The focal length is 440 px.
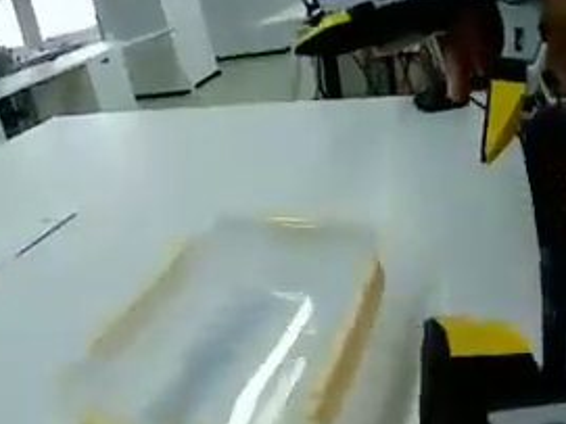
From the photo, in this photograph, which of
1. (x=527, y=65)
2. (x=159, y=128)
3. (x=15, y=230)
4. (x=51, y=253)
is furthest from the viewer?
(x=159, y=128)

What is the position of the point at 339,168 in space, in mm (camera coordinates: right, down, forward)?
(74, -55, 572)

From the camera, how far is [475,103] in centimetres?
66.8

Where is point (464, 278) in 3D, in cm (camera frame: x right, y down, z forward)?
(15.7, 6.1, 35.3)

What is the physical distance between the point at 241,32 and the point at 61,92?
2.596 meters

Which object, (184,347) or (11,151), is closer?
(184,347)

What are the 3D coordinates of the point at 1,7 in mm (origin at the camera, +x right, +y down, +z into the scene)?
(-3753, -2728, 4591)

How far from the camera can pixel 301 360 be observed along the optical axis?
317 mm

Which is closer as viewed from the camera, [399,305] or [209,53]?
[399,305]

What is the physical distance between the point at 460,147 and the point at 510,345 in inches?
20.05

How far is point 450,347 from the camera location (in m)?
0.093

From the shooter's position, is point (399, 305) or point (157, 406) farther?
point (399, 305)

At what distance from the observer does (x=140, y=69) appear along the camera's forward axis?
4247mm

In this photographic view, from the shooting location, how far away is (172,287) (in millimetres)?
310

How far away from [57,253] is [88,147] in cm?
42.6

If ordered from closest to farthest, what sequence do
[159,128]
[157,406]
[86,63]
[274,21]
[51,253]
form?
1. [157,406]
2. [51,253]
3. [159,128]
4. [274,21]
5. [86,63]

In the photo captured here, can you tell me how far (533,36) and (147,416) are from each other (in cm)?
35.3

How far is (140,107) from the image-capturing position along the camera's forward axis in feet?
13.595

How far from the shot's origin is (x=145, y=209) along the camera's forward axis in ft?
1.853

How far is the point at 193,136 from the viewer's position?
0.786m

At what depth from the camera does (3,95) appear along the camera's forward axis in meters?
2.238

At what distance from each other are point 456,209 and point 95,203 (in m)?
0.485

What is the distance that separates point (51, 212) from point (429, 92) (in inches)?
24.79
